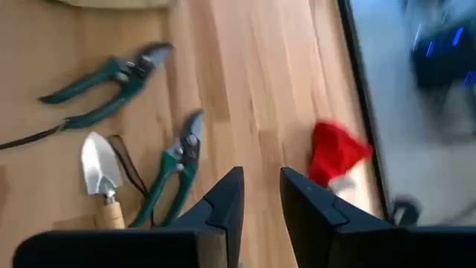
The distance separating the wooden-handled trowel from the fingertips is 228 mm.
